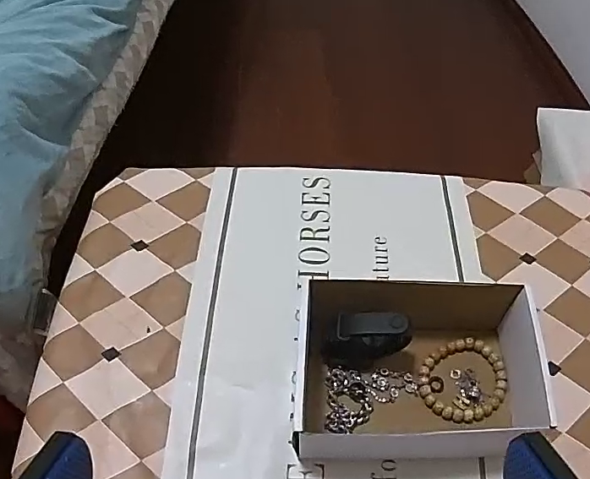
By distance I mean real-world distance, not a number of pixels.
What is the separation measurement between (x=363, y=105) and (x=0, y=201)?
3.565ft

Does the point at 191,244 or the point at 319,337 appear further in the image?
the point at 191,244

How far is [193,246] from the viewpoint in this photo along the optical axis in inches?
19.44

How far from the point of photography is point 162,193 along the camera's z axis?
0.540 meters

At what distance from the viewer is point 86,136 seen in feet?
2.080

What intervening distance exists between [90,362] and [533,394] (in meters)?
0.361

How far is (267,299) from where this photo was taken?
1.490 ft

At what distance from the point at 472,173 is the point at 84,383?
1.035 m

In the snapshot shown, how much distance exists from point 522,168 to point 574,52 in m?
0.468

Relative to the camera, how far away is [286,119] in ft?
4.333

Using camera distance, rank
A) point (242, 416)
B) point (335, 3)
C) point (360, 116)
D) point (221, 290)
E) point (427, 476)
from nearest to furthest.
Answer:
1. point (427, 476)
2. point (242, 416)
3. point (221, 290)
4. point (360, 116)
5. point (335, 3)

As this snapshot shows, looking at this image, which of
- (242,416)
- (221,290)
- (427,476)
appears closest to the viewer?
(427,476)

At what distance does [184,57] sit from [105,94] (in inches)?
36.47

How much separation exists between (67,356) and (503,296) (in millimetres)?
373

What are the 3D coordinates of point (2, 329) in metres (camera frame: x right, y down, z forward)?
(-0.299, 0.086, 0.465)

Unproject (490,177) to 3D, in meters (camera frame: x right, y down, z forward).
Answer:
(0.471, -0.155, 1.189)

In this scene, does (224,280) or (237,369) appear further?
(224,280)

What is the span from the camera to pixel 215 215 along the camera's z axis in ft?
1.699

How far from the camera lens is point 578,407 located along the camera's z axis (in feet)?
1.245

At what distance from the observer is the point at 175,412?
388 mm

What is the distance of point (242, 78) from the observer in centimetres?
144.3

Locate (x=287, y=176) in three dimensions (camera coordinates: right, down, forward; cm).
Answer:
(-0.8, -6.8, 55.1)

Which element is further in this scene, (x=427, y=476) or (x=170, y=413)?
(x=170, y=413)
